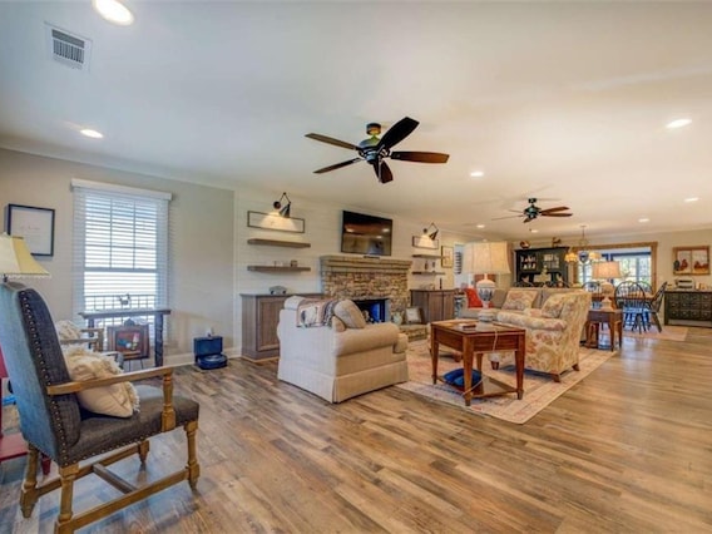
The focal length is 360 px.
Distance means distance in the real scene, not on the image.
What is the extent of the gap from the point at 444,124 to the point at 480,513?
2.83 meters

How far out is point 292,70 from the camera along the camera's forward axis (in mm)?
2354

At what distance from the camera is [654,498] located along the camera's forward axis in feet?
6.05

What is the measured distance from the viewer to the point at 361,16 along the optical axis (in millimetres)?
1854

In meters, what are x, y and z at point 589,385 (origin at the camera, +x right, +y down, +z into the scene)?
(2.56, 1.29, 3.76)

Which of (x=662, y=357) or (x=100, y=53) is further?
(x=662, y=357)

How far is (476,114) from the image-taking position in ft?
9.51

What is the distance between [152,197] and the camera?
182 inches

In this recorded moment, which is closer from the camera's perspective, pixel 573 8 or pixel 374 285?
pixel 573 8

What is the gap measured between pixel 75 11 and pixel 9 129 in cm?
232

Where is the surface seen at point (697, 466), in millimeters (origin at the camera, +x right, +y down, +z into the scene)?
(2141, 1251, 2131)

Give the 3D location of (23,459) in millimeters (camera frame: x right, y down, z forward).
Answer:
(-2179, 1264, 2436)

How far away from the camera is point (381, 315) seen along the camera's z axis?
22.8 feet

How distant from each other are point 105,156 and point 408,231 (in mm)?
5600

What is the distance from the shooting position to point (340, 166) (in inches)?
140

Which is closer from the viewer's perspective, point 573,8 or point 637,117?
point 573,8

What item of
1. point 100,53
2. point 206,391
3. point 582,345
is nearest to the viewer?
point 100,53

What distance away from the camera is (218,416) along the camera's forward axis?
3.06 meters

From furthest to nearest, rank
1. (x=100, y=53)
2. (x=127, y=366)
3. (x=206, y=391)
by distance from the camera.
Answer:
(x=127, y=366) → (x=206, y=391) → (x=100, y=53)

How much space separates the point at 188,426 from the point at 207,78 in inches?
87.8

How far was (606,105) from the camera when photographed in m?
2.70

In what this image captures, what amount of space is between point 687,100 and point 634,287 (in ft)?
25.8

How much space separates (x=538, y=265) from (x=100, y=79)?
39.3 feet
